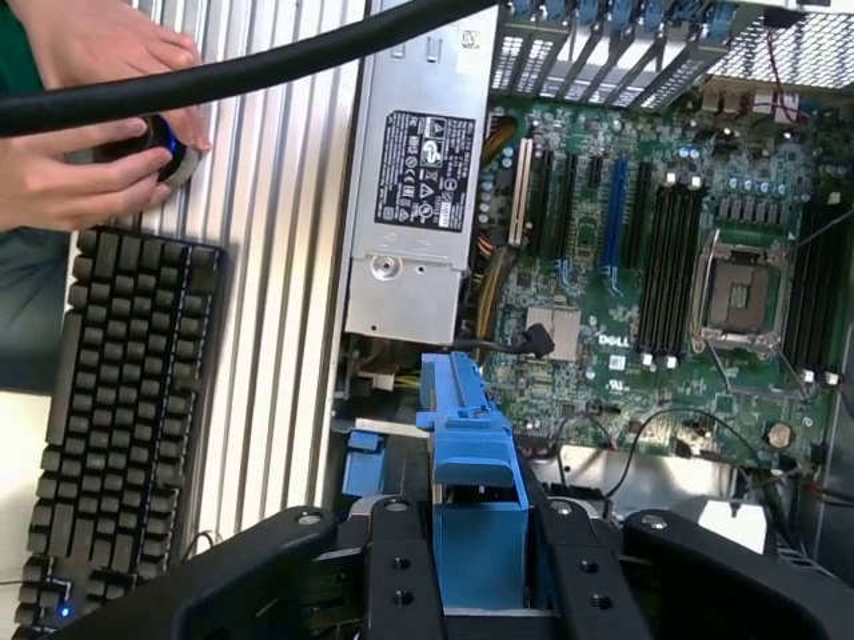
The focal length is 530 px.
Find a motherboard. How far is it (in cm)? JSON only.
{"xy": [677, 276], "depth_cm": 44.1}
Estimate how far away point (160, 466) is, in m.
0.440
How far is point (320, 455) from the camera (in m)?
0.300
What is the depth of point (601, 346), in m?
0.449
